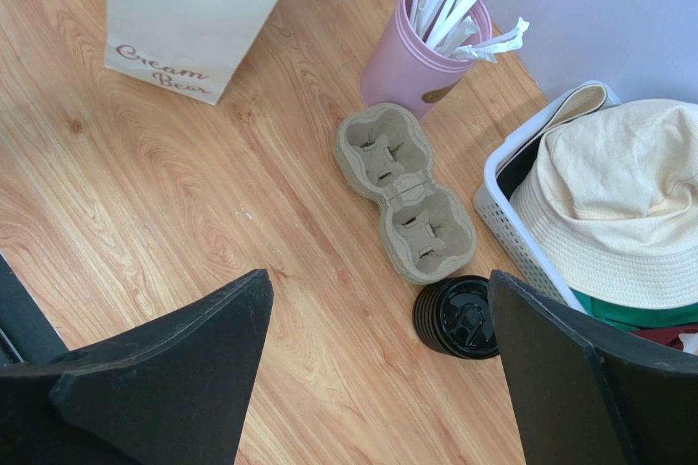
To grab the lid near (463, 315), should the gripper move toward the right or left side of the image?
right
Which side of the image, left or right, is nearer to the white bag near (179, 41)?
left
